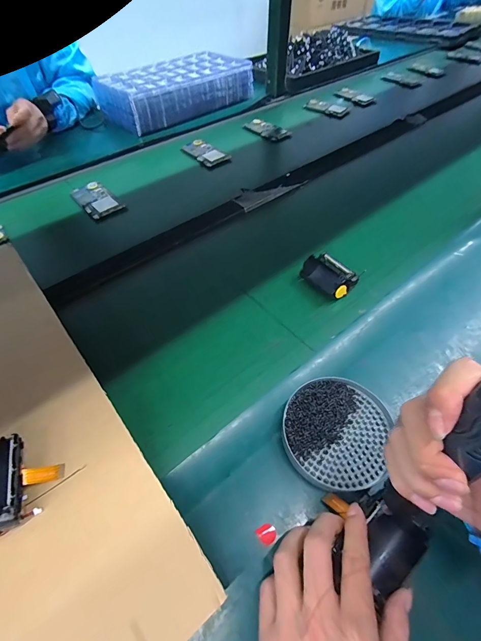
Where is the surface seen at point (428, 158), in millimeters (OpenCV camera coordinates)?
(512, -443, 904)

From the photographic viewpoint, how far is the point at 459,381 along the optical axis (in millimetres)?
182

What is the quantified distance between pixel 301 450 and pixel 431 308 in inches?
10.86

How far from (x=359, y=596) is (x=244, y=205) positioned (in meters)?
0.57

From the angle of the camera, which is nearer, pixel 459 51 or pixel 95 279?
pixel 95 279

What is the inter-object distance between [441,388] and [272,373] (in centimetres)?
23.1

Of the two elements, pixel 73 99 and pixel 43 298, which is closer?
pixel 43 298

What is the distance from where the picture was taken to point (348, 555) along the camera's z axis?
0.25 metres

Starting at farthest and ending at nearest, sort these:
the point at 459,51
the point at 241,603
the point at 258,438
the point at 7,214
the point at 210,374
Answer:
the point at 459,51
the point at 7,214
the point at 210,374
the point at 258,438
the point at 241,603

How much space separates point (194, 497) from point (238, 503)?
4.2 cm

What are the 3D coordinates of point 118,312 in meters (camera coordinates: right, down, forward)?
(-0.168, -0.011, 0.458)

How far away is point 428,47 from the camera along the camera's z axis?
4.185ft

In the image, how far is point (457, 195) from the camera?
636 mm

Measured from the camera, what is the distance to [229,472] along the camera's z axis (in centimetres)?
32.9

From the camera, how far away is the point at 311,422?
1.134 ft

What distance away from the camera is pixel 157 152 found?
76.2cm

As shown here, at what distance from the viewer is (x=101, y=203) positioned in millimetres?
630

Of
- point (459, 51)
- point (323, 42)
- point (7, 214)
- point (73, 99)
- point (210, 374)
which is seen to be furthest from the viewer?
point (459, 51)

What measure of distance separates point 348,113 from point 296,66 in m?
0.26

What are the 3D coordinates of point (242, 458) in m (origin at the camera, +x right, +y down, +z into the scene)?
(0.002, 0.141, 0.339)

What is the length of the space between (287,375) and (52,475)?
0.25 metres

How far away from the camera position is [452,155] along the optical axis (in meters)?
0.90

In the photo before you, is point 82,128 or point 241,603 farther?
point 82,128
